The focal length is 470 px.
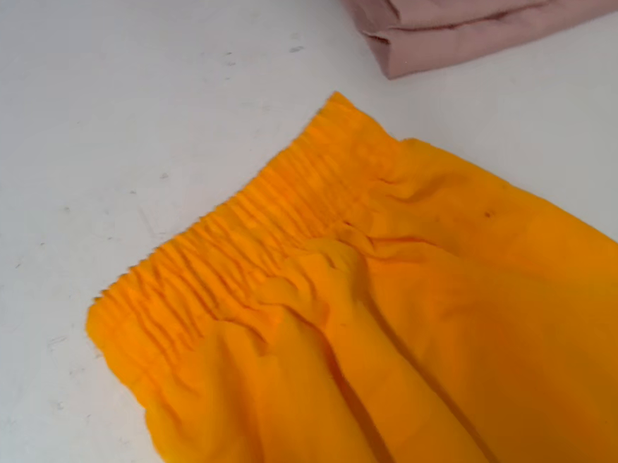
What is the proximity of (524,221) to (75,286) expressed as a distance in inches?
8.73

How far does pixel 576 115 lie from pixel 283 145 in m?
0.215

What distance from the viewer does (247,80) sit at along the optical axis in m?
0.299

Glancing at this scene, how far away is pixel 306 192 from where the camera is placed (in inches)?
8.66

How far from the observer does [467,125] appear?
1.047 feet

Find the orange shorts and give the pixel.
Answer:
(556, 405)

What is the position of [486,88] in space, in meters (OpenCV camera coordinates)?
(0.124, -0.092, 0.336)

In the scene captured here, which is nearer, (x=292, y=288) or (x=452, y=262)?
(x=292, y=288)

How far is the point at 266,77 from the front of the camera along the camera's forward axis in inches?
11.92

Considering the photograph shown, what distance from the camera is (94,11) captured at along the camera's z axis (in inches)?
11.75

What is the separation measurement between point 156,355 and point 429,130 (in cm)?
21.4

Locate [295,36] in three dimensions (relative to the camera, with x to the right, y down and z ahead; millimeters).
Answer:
(-9, -119, 321)

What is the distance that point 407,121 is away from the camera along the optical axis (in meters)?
0.310

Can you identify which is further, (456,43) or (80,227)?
(456,43)

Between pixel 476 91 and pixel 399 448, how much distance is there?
23.8 centimetres

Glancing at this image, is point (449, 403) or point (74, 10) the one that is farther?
point (74, 10)

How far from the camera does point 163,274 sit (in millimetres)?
191

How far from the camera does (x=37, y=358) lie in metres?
0.212
